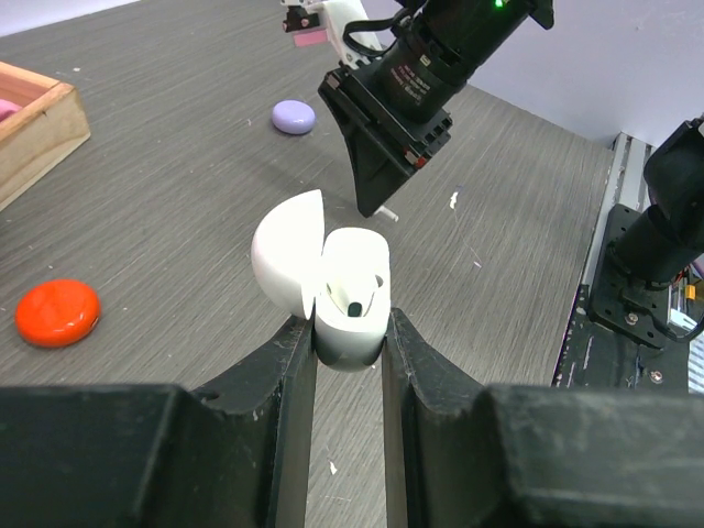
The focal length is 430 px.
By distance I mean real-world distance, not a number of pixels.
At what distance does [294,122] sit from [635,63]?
0.488 m

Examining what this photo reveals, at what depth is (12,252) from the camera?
1.069 ft

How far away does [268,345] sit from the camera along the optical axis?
0.342ft

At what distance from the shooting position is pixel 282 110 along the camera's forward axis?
48.3cm

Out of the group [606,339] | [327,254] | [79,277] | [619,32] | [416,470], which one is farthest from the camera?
[619,32]

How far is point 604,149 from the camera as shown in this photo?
616 millimetres

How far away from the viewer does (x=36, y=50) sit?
1.641ft

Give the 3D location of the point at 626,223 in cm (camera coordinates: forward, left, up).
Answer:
(48.7, -31.3, 4.8)

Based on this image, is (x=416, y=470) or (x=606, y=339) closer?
(x=416, y=470)

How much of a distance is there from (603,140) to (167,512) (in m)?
0.791

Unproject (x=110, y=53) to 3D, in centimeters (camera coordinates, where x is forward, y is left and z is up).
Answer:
(52.5, 29.8, 26.2)

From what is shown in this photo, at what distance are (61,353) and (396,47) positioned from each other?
0.309 metres

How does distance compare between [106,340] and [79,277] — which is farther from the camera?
[79,277]

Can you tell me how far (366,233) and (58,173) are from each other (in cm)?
37.4

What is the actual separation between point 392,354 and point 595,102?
2.318 feet

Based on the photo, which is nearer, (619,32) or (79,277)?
(79,277)

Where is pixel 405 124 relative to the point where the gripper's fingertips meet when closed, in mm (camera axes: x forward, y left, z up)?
(165, -41, 120)

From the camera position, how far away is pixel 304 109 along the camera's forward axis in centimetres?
49.2

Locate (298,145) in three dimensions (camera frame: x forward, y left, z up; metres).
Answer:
(0.479, 0.060, 0.133)

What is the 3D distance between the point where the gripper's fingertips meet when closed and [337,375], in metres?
0.176

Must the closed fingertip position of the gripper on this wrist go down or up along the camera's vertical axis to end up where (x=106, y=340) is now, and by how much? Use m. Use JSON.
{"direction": "down", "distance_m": 0.035}

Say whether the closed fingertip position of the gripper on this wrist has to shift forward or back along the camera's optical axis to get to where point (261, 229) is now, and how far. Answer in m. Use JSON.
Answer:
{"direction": "back", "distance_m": 0.032}

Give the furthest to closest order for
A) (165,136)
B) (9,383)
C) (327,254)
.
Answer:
(165,136), (9,383), (327,254)

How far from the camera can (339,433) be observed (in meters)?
0.287

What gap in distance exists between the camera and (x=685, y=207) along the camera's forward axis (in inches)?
13.86

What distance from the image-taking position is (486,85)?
0.700 m
